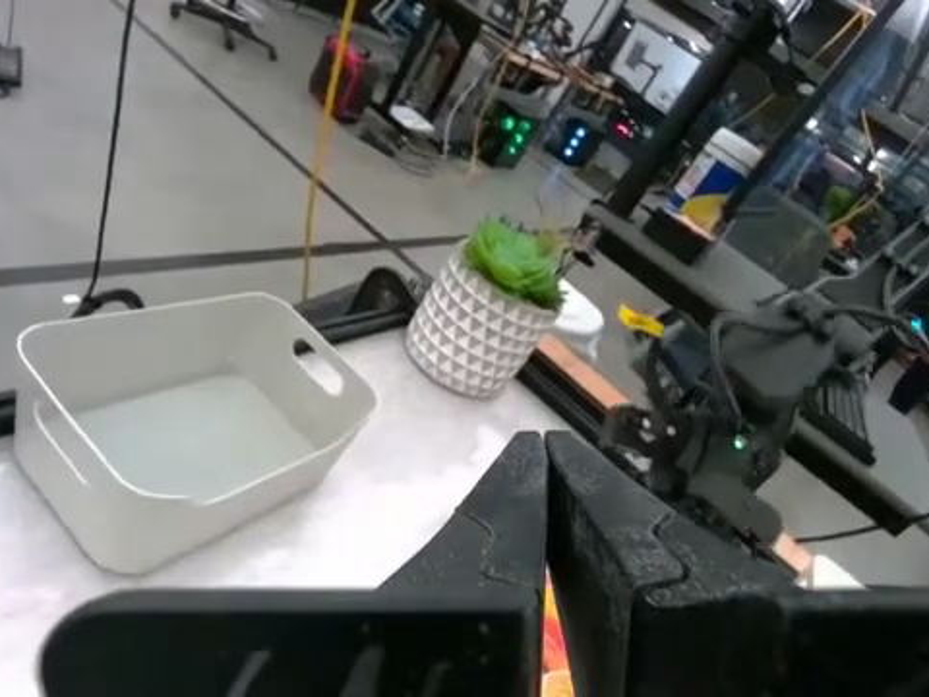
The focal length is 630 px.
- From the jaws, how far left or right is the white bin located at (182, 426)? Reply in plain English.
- My estimate is 0.228 m left.
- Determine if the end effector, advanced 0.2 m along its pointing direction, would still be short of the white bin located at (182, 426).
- Yes.
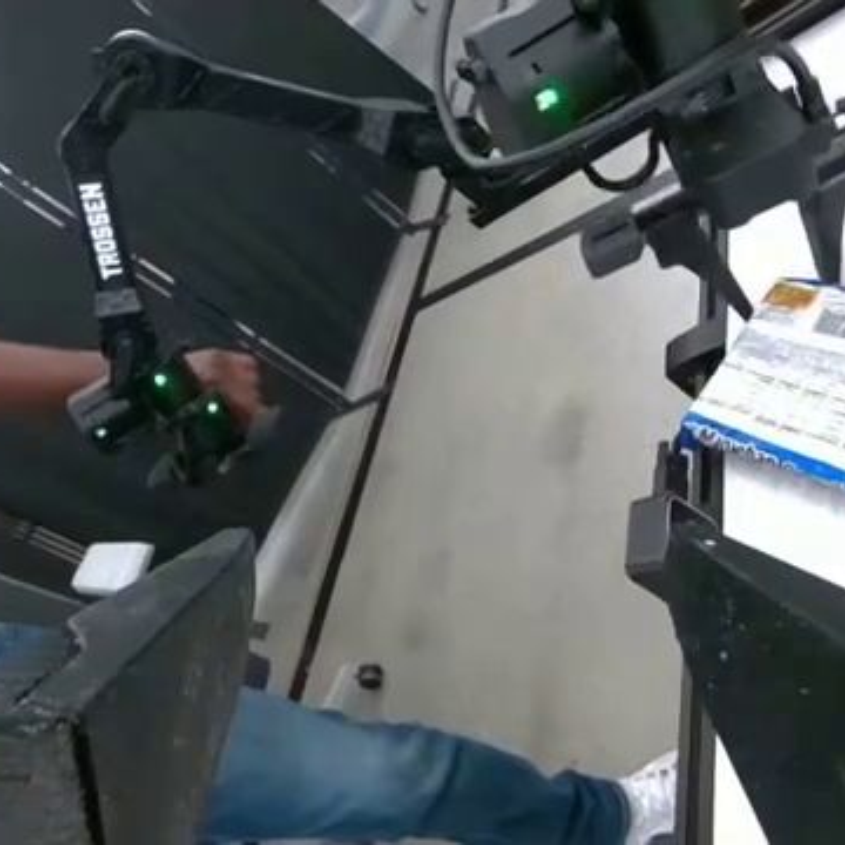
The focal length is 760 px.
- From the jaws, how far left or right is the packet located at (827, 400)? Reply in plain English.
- My estimate is 0.205 m right.
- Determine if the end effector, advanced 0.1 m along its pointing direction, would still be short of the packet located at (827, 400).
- Yes.
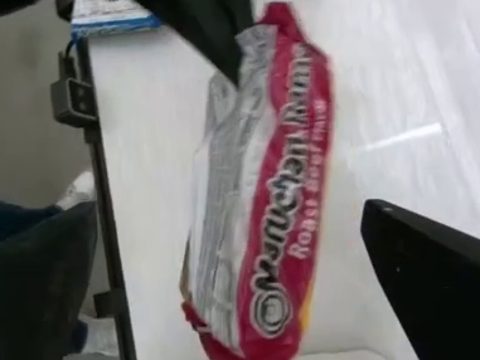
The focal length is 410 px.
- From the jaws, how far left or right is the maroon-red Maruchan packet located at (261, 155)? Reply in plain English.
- My estimate is 0.014 m right.
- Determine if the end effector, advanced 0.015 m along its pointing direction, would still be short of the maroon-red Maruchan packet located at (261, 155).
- Yes.
